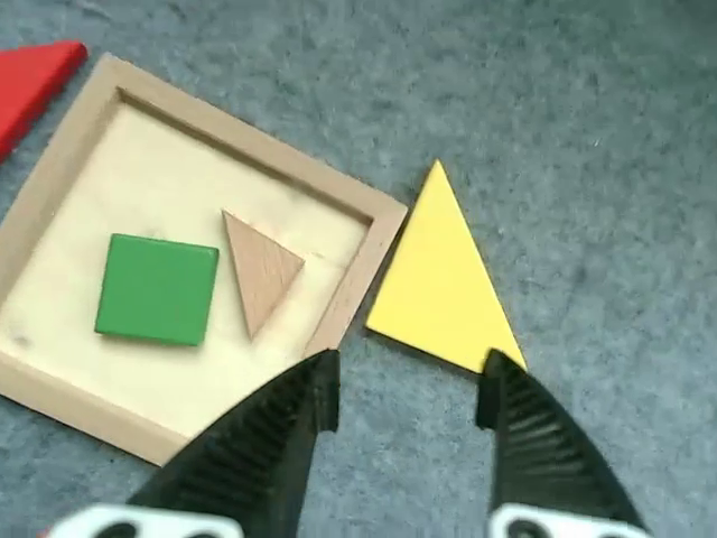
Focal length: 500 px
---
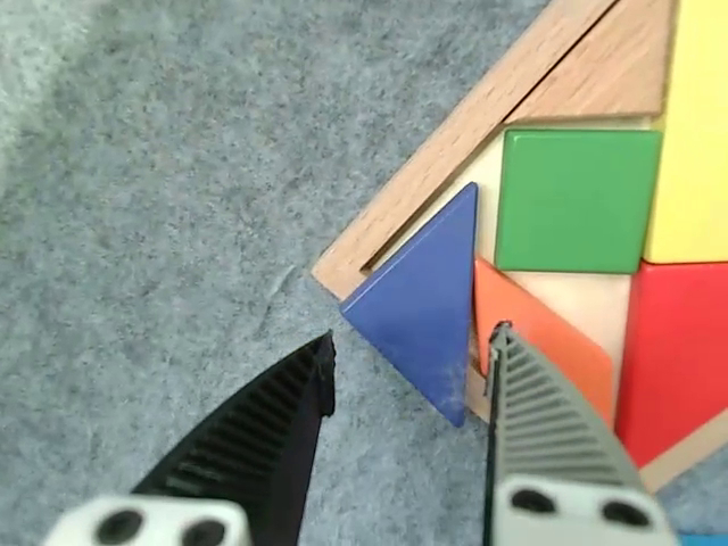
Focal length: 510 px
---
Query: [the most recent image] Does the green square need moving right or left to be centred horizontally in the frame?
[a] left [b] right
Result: [a]
